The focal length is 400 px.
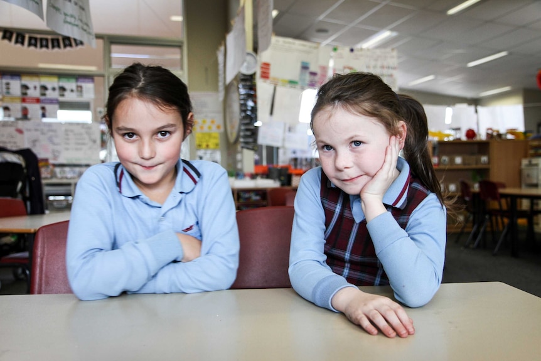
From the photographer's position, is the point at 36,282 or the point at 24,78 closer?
the point at 36,282

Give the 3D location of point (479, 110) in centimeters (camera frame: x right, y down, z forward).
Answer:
(641, -216, 1217)

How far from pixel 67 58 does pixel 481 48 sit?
7655mm

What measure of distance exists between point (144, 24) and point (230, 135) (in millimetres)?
1647

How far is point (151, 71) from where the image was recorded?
3.33ft

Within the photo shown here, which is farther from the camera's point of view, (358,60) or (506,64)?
(506,64)

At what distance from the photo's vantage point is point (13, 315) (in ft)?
2.12

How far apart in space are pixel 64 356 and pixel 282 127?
118 inches

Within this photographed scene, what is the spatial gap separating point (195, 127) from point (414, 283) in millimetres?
3938

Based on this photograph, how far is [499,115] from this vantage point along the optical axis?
11977mm

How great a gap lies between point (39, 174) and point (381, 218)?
133 inches

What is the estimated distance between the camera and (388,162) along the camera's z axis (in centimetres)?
83

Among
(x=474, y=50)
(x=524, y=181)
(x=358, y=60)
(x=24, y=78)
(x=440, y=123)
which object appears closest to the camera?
(x=358, y=60)

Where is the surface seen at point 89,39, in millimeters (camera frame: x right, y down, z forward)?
(-920, -714, 2012)

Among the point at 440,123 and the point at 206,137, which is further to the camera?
the point at 440,123

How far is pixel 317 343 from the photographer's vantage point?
53cm

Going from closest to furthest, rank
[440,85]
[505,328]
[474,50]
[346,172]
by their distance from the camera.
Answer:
1. [505,328]
2. [346,172]
3. [474,50]
4. [440,85]

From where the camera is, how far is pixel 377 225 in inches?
29.8

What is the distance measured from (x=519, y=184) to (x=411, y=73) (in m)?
4.45

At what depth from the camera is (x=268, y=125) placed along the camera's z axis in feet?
10.7

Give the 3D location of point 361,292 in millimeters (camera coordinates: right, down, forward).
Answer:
(155, 191, 678)

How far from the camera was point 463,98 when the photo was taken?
43.0 ft

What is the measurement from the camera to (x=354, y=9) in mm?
6184
